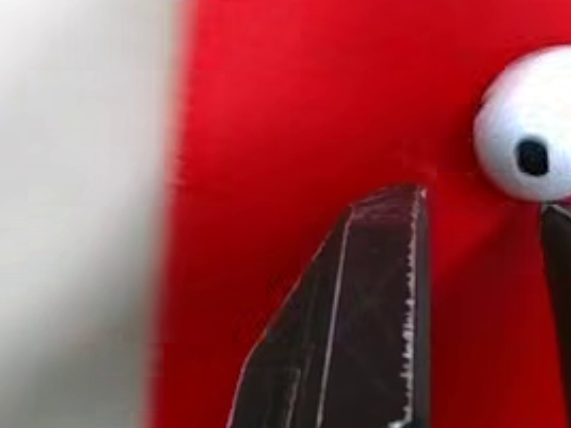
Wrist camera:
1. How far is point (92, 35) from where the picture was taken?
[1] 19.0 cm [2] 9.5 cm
2
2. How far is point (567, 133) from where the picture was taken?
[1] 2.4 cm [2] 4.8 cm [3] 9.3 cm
3
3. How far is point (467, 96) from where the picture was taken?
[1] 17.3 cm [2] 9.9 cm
2
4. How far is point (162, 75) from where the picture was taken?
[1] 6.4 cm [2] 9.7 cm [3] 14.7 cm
2
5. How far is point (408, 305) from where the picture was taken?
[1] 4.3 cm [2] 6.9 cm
2
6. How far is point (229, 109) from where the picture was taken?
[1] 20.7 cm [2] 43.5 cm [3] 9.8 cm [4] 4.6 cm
3
